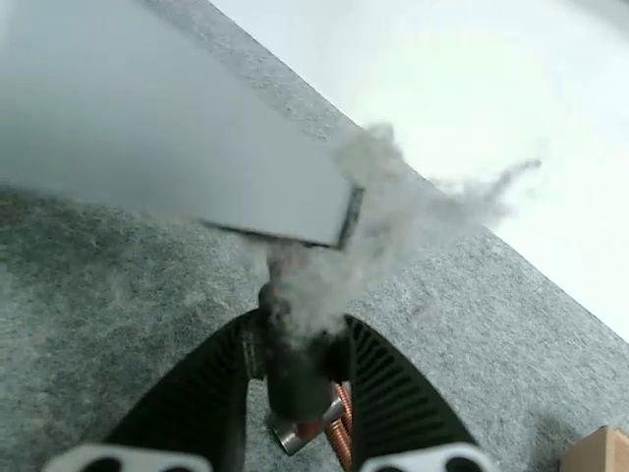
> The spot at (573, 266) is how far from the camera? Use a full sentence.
The estimated depth of the spot at (573, 266) from the camera is 0.424 m.
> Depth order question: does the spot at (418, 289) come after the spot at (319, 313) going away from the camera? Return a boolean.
true
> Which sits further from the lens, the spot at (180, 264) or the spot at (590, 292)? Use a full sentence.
Of the two, the spot at (590, 292) and the spot at (180, 264), the farther is the spot at (590, 292).
